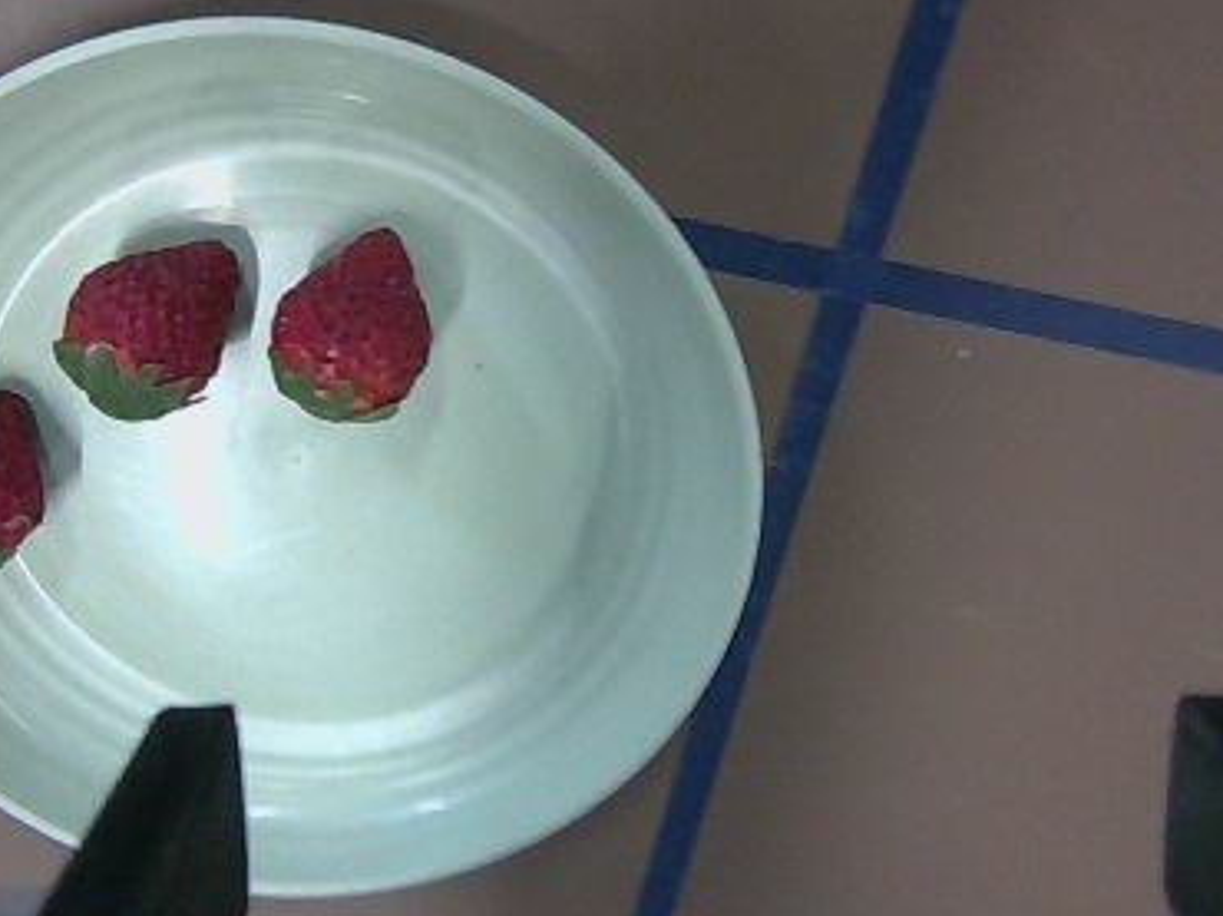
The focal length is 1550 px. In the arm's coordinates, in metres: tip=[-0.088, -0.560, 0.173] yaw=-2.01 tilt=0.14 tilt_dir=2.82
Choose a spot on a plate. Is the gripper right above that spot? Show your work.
Plate: pixel (457, 610)
Where the gripper would land: (652, 286)
Error right in the image ≈ -0.044 m
Error up in the image ≈ -0.080 m
Image right, in the arm's axes = (cos(yaw), sin(yaw)) = (cos(-2.01), sin(-2.01)) = (-0.425, -0.905)
Image up, in the arm's axes = (-sin(yaw), cos(yaw)) = (0.905, -0.425)
Move = error right × image right + error up × image up = -0.044 × (-0.425, -0.905) + (-0.080) × (0.905, -0.425) = (-0.054, 0.074) m
New position = tip + move = (-0.088, -0.560) + (-0.054, 0.074) = (-0.142, -0.486) m
Distance to move = √((-0.054)² + 0.074²) = 0.092 m
Lined up (within 0.02 m)? 0.092 ≥ 0.02, so no
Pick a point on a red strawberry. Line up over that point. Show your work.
Red strawberry: pixel (348, 329)
Where the gripper would land: (652, 286)
Error right in the image ≈ -0.059 m
Error up in the image ≈ -0.004 m
Image right, in the arm's axes = (cos(yaw), sin(yaw)) = (cos(-2.01), sin(-2.01)) = (-0.425, -0.905)
Image up, in the arm's axes = (-sin(yaw), cos(yaw)) = (0.905, -0.425)
Move = error right × image right + error up × image up = -0.059 × (-0.425, -0.905) + (-0.004) × (0.905, -0.425) = (0.021, 0.055) m
New position = tip + move = (-0.088, -0.560) + (0.021, 0.055) = (-0.067, -0.505) m
Distance to move = √(0.021² + 0.055²) = 0.059 m
Lined up before moving (within 0.02 m)? 0.059 ≥ 0.02, so no
